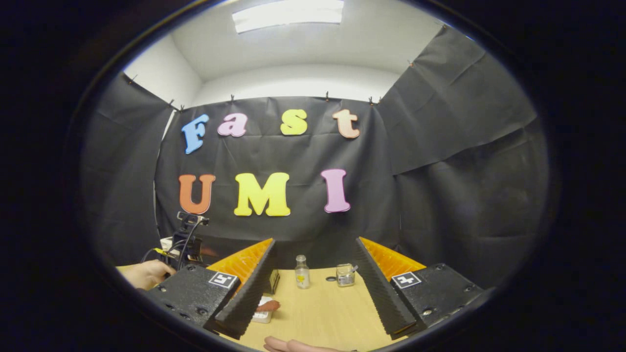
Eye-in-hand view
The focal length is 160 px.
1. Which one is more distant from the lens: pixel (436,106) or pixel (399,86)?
Checking pixel (436,106) against pixel (399,86), the farther from the camera turns out to be pixel (399,86).
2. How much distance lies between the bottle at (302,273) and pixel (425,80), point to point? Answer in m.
A straight line from the bottle at (302,273) to pixel (425,80) would be 1.280m long.
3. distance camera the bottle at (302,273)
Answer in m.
As far as I can tell, the bottle at (302,273) is 0.538m from the camera.
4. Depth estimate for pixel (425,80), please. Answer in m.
From the lens, pixel (425,80) is about 0.545m away.
